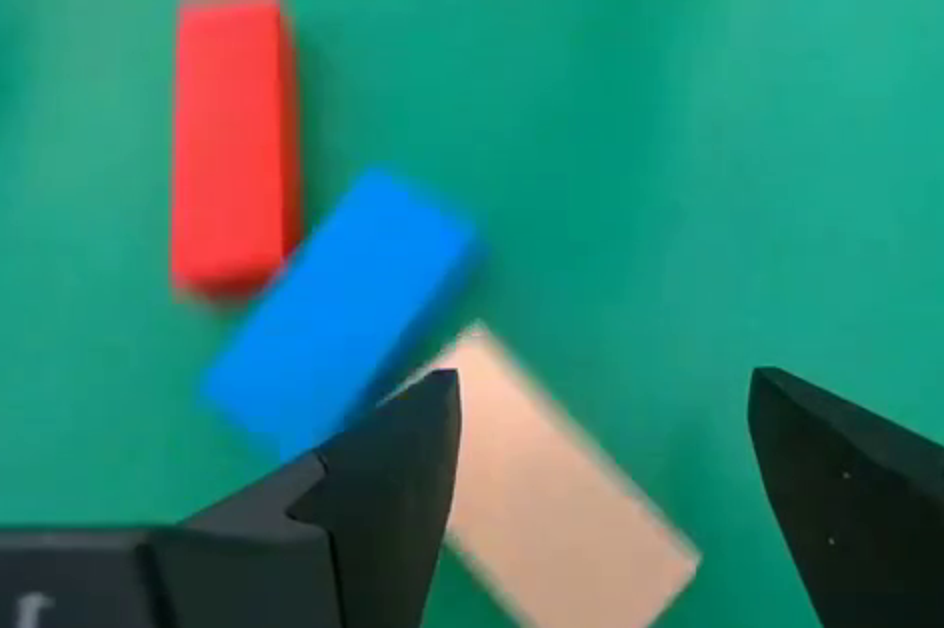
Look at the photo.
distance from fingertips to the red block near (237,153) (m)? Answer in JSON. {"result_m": 0.099}
